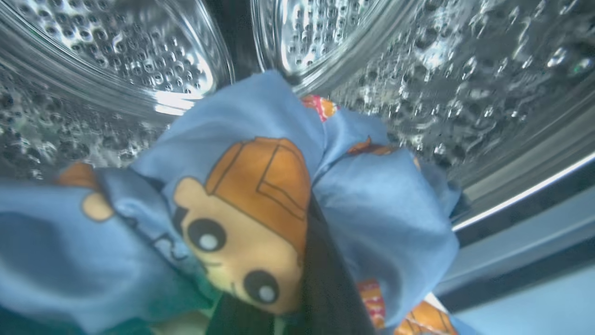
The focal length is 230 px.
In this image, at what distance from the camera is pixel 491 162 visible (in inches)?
10.40

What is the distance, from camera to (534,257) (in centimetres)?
22.4

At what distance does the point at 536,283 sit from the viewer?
0.711 feet

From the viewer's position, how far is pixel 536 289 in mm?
217

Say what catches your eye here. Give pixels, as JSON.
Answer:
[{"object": "washing machine", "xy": [139, 56]}]

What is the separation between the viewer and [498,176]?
0.838 feet

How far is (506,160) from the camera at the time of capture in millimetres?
247
